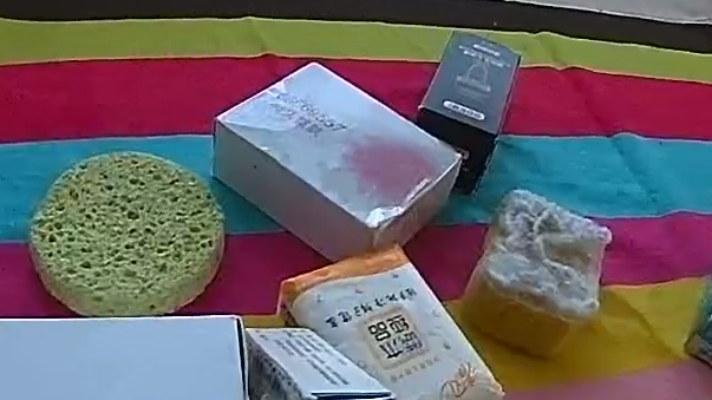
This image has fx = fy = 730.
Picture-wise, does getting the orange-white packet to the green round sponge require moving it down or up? up
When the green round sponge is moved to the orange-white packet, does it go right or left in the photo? right
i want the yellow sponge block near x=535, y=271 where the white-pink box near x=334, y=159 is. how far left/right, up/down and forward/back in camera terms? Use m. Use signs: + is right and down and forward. -0.079, -0.045, +0.013
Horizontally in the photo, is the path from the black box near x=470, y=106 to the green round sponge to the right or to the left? left
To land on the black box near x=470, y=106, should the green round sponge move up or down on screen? up
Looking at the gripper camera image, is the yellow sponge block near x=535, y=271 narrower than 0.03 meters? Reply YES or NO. NO
